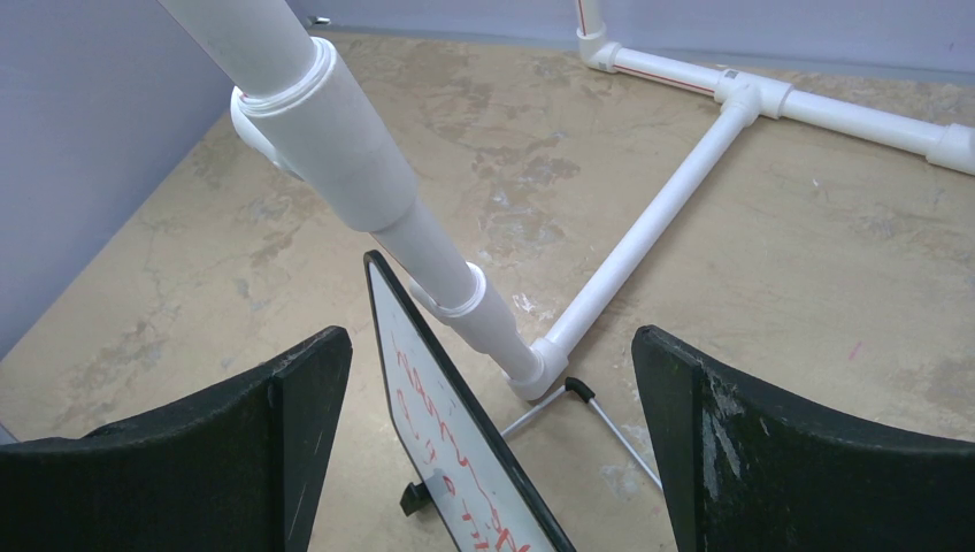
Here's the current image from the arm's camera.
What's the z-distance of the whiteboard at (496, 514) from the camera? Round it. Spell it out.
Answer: Twenty-three centimetres
